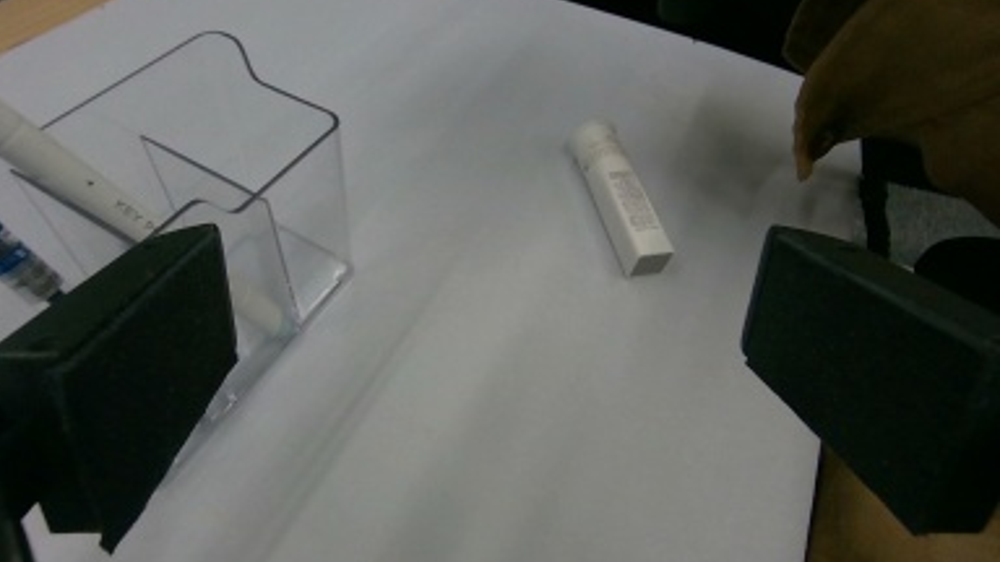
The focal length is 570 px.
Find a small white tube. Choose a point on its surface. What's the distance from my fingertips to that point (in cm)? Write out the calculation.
Where the fingertips would meet: at (499, 305), depth ≈ 11.2 cm
Small white tube: at (634, 227), depth ≈ 26.7 cm
Forward = object depth - fingertip depth = 26.7 - 11.2 = 15.5 cm
Right of the fingertips ≈ 7.9 cm
Down from the fingertips ≈ -2.8 cm
Total distance = √(forward² + right² + down²) = √(15.5² + 7.9² + (-2.8)²) = 17.6 cm
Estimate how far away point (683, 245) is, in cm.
28.8
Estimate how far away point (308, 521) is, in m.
0.199
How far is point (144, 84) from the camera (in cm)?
19.2
